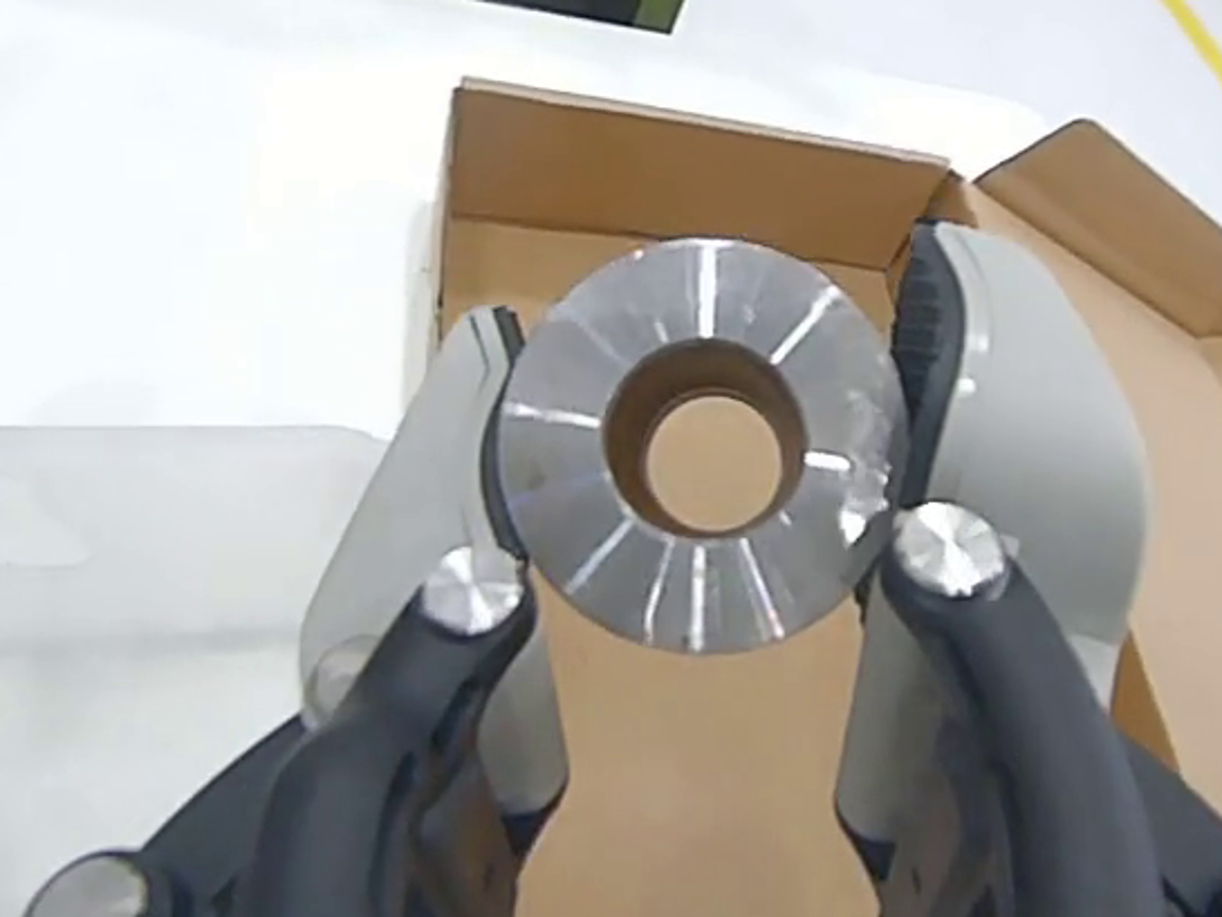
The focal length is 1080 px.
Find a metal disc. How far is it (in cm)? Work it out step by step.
Location: (561, 478)
Edges: (656, 643), (739, 244)
Apparent size = sqrt((739 - 656)**2 + (643 - 244)**2) = 408 px
True size ~ 4.2 cm
Depth = focal length * true size / apparent size = 1080 * 4.2 / 408 = 11.1 cm
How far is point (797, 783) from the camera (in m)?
0.34
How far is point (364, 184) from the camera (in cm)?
44.2
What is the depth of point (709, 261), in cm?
11.6
